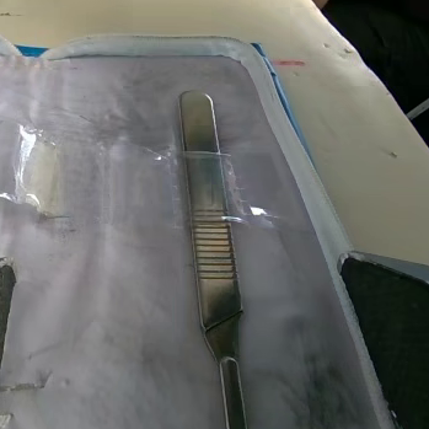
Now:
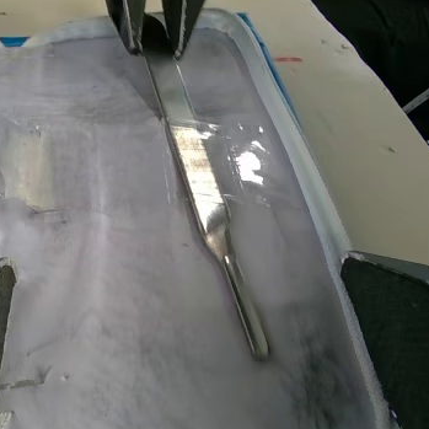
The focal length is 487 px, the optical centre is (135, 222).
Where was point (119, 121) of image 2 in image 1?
[131, 134]
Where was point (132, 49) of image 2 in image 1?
moved
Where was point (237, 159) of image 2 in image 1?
moved
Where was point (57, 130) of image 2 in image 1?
[69, 140]
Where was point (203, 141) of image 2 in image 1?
moved
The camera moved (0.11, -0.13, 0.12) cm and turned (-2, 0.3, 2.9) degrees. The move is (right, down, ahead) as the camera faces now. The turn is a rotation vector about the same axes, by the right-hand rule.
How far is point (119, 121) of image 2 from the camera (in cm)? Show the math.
Same point in image 1: (131, 134)
Lens distortion: small
With the camera's turn undone = (131, 134) rotated by (2, -0.3, -2.9) degrees = (124, 117)
Shift in x = 124 - 119 = 5 px, too small to triangulate
Depth ≈ 14.5 cm
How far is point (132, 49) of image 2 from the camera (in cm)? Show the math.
Same point in image 1: it moved, so can't triangulate
Depth ≈ 15.8 cm
